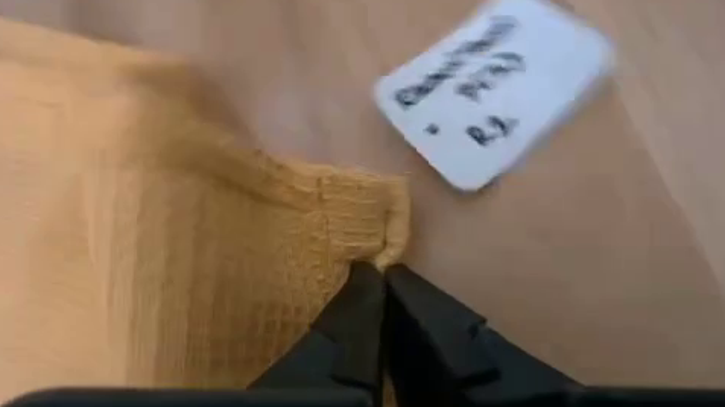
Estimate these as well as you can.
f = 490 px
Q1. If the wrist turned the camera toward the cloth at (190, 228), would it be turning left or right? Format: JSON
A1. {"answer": "left"}

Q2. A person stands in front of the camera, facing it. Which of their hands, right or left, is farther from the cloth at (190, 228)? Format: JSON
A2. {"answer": "left"}

